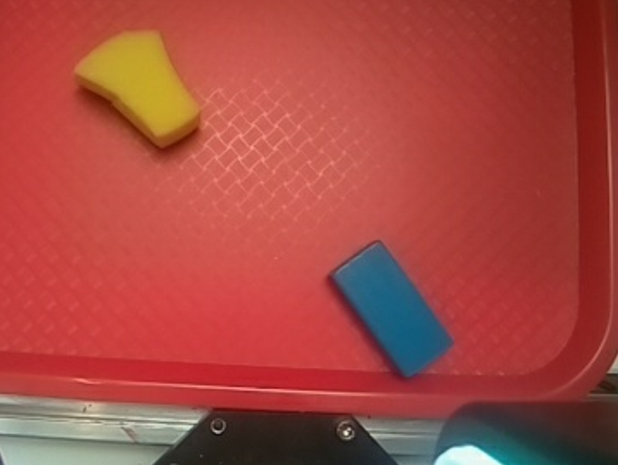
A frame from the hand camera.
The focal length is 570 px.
how far apart the blue block at [392, 308] and the surface at [90, 464]

approximately 16.8 cm

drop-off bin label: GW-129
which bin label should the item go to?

bin GW-129

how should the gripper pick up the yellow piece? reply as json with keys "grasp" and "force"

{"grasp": "close the jaws across the narrower middle part", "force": "gentle but firm"}

Determine the distance from the surface at [109, 305] to the surface at [69, 120].

approximately 9.9 cm

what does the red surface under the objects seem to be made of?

it looks like molded plastic.

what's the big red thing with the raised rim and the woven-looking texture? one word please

tray

depth of the blue block at [392, 308]

approximately 28.1 cm

